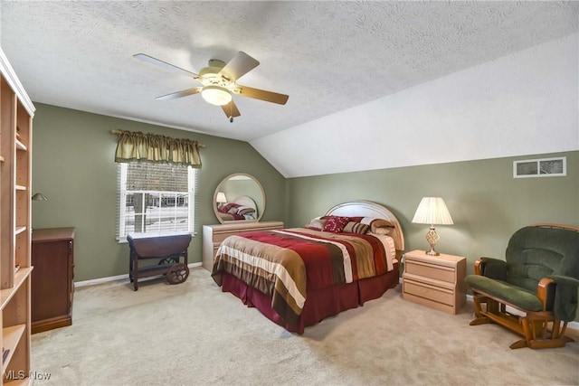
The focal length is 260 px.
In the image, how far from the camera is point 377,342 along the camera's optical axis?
2285mm

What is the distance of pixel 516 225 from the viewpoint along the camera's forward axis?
2941 millimetres

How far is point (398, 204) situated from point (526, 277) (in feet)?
5.72

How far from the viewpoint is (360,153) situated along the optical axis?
4262mm

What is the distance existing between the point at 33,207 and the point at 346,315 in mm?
4154

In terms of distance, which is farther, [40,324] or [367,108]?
[367,108]

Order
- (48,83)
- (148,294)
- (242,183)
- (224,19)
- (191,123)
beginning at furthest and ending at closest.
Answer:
(242,183) → (191,123) → (148,294) → (48,83) → (224,19)

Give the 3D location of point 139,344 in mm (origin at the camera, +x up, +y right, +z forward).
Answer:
(-1324, -1304, 2223)

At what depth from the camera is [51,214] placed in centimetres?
343

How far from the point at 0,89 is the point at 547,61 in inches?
153

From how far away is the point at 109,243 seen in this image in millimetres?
3861

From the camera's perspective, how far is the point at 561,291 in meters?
2.11

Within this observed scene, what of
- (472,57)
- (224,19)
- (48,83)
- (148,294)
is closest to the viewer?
(224,19)

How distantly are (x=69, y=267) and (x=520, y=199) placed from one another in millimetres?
4886

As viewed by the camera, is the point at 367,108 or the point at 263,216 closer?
the point at 367,108

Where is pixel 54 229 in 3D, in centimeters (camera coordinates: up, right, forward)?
(-46, -302, 328)

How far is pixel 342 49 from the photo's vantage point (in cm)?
211

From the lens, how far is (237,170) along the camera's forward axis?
5.28 meters

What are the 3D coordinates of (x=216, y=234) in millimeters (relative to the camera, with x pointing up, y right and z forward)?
(-733, -1283, 4496)

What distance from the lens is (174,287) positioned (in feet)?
12.0

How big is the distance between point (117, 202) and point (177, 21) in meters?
3.16

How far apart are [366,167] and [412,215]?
1111 millimetres

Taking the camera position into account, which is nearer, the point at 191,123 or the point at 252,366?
the point at 252,366
